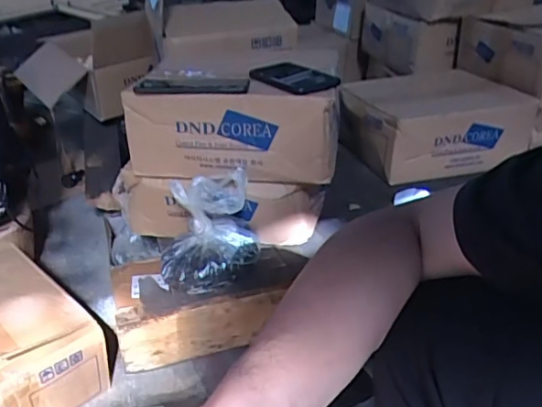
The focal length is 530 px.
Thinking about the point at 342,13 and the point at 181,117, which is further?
the point at 342,13

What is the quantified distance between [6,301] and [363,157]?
2.336 feet

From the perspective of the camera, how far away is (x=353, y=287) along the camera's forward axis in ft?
1.103

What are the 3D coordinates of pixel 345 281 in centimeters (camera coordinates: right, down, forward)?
(4.6, 4.9, 33.4)

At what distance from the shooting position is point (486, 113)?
112.6 cm

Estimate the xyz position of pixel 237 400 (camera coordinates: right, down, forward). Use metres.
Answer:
(-0.016, 0.093, 0.251)

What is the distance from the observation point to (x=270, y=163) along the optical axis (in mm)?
801

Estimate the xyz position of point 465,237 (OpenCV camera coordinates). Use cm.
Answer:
(12.1, 2.1, 33.9)

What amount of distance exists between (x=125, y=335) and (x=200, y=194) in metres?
0.225

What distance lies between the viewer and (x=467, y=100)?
1160 millimetres

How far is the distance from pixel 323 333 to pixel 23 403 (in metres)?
0.578

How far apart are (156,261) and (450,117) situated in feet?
2.132

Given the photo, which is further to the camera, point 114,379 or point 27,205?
point 27,205

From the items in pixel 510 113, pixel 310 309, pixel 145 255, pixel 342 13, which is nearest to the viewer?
pixel 310 309

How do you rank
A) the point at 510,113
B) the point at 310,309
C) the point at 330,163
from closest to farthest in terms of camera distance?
1. the point at 310,309
2. the point at 330,163
3. the point at 510,113

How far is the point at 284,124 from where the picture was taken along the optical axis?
2.560 ft

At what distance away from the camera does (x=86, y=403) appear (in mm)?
807

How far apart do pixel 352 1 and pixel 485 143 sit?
95.2 centimetres

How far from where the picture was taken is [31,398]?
2.354 feet

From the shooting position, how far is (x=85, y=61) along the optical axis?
1771 mm

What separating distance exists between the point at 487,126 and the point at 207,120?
2.054 feet

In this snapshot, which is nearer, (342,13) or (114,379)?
(114,379)

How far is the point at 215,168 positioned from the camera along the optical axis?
0.817 meters
